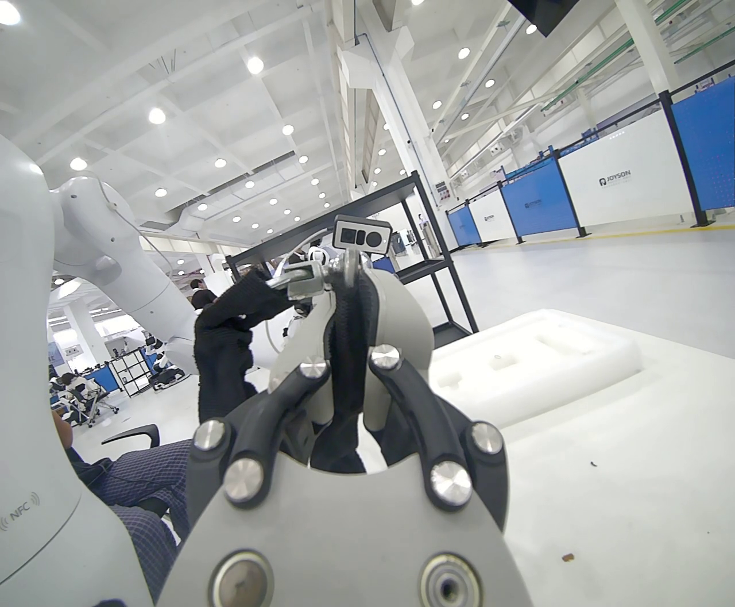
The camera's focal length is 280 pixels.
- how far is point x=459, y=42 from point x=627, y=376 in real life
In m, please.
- 7.33 metres
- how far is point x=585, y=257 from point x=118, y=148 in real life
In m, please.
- 7.37 metres
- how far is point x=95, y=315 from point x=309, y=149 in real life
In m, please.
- 6.49 metres
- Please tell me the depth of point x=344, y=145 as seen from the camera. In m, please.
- 7.27 metres
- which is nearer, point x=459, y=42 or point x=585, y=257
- point x=585, y=257
